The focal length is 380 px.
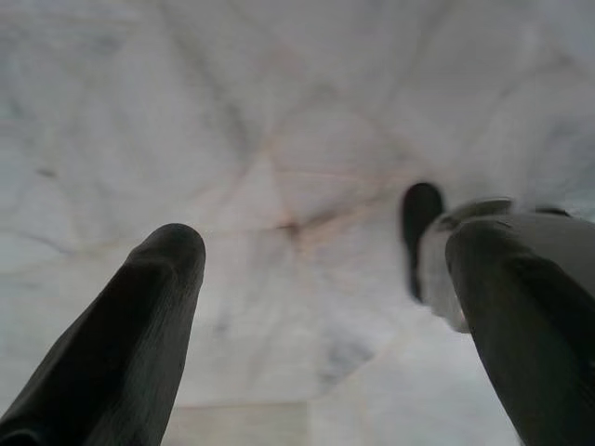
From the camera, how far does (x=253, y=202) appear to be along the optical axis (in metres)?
0.59

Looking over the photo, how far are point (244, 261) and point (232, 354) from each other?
156mm

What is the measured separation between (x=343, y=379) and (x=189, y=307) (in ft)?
1.91

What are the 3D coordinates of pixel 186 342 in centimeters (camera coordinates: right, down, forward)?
(-2.7, 2.8, 8.9)

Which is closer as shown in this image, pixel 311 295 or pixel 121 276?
pixel 121 276

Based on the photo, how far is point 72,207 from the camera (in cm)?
63.5

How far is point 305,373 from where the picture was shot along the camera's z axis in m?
0.62

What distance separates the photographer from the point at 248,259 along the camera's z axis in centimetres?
60.4

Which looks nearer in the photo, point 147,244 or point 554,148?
point 147,244

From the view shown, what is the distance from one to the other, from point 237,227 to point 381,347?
29.6 cm

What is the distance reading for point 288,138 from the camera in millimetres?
580

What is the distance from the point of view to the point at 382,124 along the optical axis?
1.866 feet

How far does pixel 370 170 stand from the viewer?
0.58m

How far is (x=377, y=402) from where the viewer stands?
1.999ft

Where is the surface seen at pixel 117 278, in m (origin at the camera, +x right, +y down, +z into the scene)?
(-0.034, 0.010, 0.072)

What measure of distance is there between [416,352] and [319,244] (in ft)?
0.75

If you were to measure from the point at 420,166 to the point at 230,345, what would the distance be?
412 millimetres

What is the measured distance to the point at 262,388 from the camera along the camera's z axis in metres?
0.62

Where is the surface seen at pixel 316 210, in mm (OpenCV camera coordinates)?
(25, -21, 590)

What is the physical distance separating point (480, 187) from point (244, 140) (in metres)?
0.36
